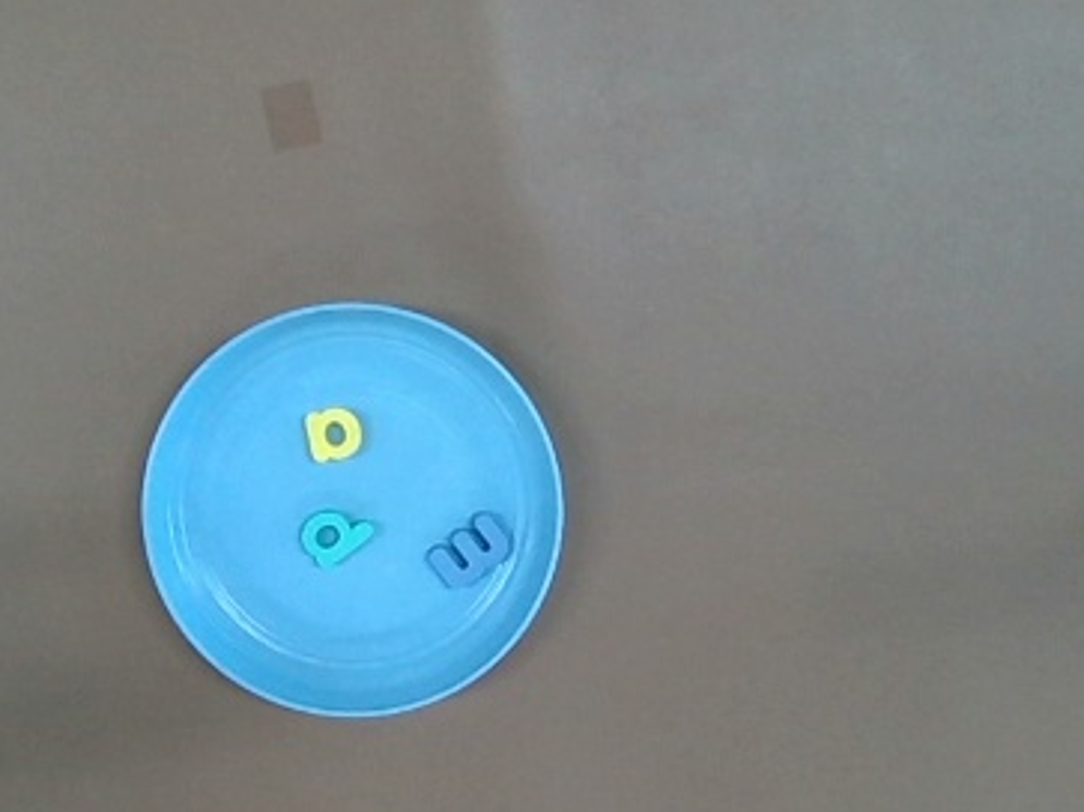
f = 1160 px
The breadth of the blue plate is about 197 mm.
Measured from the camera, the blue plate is 562 mm away.
